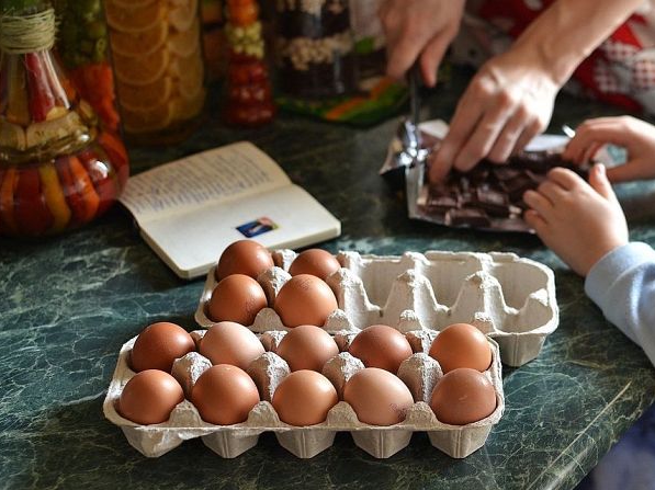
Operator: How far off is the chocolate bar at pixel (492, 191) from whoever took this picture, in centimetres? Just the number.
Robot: 126.2
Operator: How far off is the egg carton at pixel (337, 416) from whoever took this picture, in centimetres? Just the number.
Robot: 97.3
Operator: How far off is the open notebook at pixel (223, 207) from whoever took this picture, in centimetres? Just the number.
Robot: 126.0
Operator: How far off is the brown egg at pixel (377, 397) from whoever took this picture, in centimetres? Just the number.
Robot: 97.4
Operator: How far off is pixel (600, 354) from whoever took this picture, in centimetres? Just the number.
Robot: 110.2
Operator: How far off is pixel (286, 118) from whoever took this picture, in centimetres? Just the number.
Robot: 143.7
